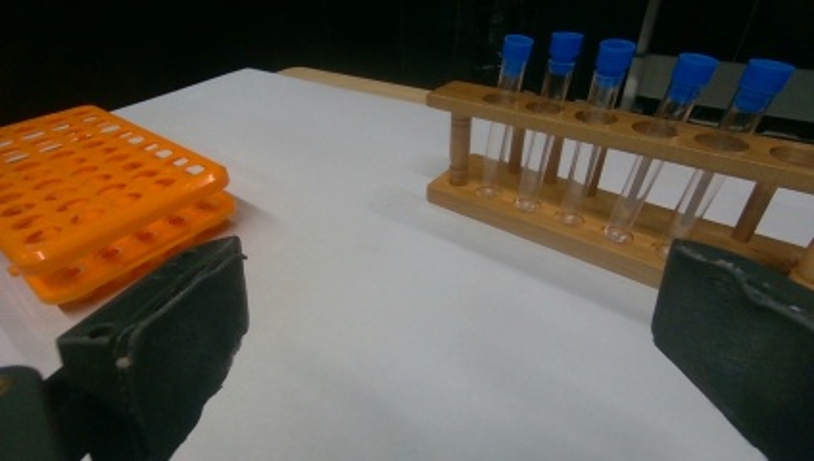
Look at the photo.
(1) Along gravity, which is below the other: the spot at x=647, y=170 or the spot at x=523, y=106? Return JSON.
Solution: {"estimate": "spot at x=647, y=170"}
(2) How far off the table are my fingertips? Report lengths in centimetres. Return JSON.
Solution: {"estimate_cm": 10.6}
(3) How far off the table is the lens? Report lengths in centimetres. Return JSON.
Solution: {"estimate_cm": 17.9}
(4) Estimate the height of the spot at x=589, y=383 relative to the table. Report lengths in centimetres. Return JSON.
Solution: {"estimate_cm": 0.0}
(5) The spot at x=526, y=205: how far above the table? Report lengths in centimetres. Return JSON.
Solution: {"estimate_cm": 1.9}
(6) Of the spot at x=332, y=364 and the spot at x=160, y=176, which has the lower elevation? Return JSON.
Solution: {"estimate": "spot at x=332, y=364"}
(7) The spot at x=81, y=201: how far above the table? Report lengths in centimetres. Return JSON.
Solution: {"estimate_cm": 4.8}
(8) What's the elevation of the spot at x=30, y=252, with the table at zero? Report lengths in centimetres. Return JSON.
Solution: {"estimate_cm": 5.0}
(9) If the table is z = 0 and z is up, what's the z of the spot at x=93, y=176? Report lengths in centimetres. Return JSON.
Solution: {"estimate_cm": 4.9}
